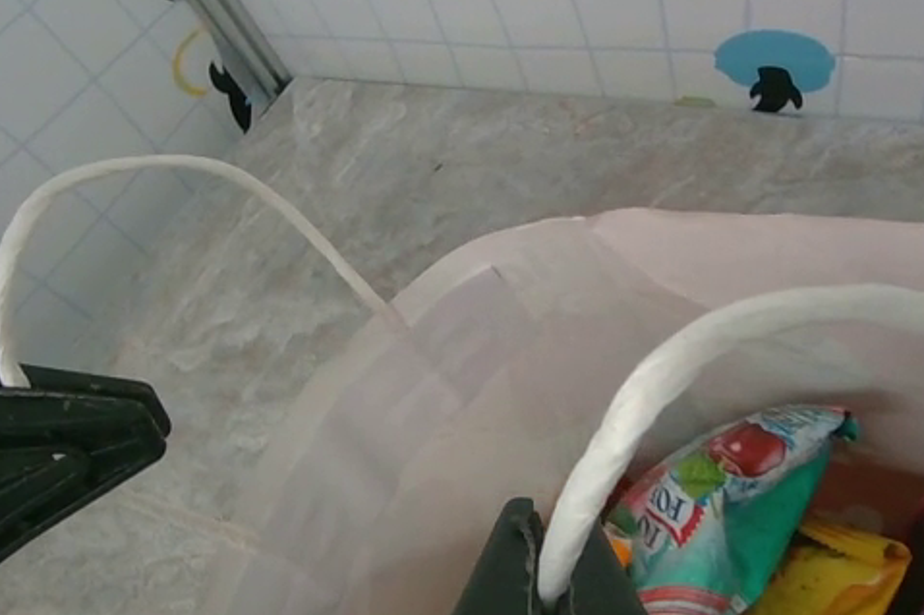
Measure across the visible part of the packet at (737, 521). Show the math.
Actual size ≈ 4.6 cm
Opposite edges: (662, 462), (781, 555)
Size in pixels = sqrt((781 - 662)^2 + (555 - 462)^2) = 151 px
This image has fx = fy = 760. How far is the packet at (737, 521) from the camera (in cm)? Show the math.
Distance = focal length * actual size / size in pixels = 760 * 4.6 / 151 = 23.2 cm
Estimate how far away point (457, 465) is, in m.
0.29
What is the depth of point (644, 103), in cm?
63.4
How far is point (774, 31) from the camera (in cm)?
55.2
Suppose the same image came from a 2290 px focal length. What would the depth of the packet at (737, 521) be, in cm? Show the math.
Distance = focal length * actual size / size in pixels = 2290 * 4.6 / 151 = 69.8 cm
